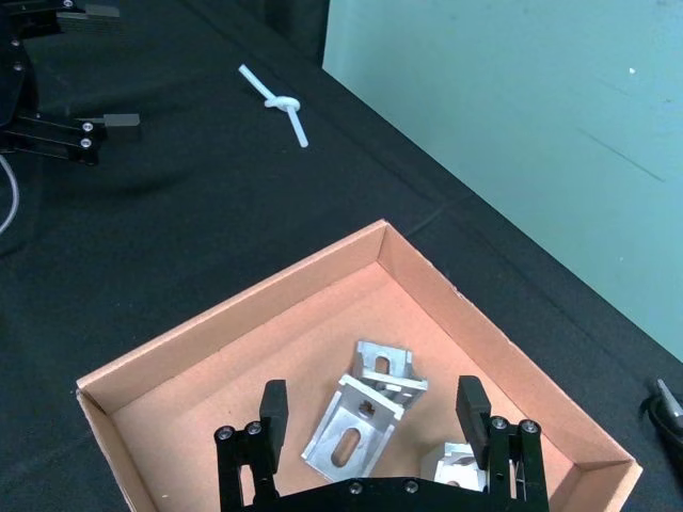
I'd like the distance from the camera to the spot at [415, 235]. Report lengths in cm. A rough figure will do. 34
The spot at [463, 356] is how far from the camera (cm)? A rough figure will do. 28
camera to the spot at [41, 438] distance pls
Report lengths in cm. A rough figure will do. 21
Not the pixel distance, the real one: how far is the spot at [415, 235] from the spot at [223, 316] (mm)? 173
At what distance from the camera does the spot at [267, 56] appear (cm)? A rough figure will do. 47
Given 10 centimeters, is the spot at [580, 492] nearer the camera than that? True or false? false
